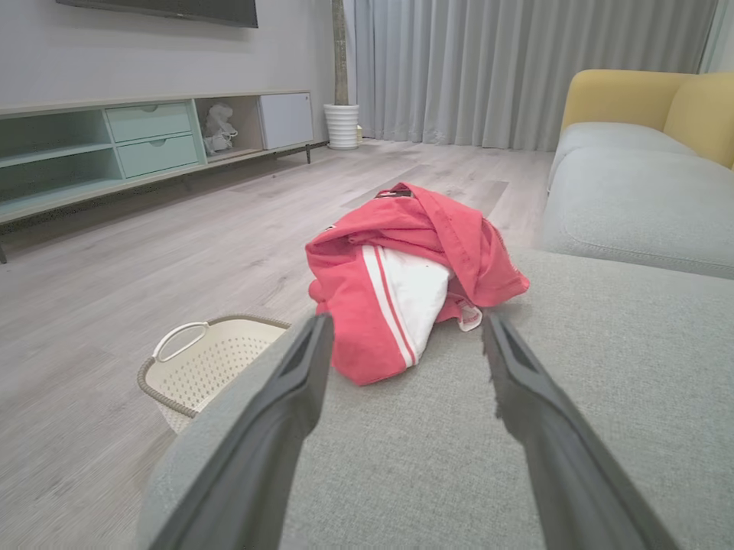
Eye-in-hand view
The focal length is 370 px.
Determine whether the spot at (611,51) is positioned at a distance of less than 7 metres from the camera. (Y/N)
Y.
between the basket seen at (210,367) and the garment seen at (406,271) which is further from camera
My answer is the basket.
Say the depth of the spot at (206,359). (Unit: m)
The depth is 0.77 metres.
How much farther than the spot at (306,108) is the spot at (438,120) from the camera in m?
1.07 metres, approximately.
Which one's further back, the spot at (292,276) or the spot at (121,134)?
The spot at (121,134) is the more distant one.
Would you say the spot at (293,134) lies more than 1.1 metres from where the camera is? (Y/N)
Y.
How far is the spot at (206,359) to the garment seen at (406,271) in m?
0.59 metres or so.
